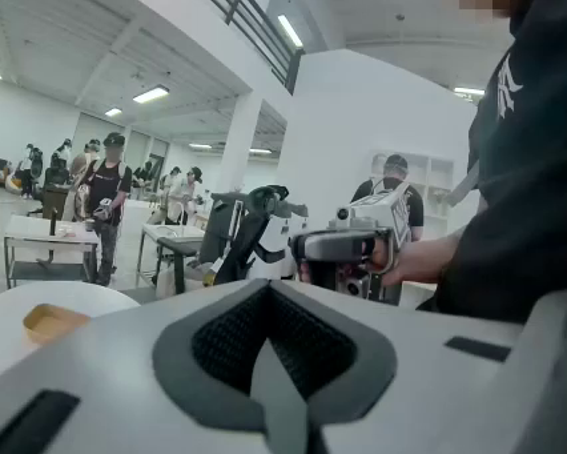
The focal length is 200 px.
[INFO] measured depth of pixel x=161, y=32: 1.13 m
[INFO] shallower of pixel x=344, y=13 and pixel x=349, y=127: pixel x=349, y=127
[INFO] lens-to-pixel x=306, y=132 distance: 2.85 m
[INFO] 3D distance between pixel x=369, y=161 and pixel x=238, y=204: 1.79 m
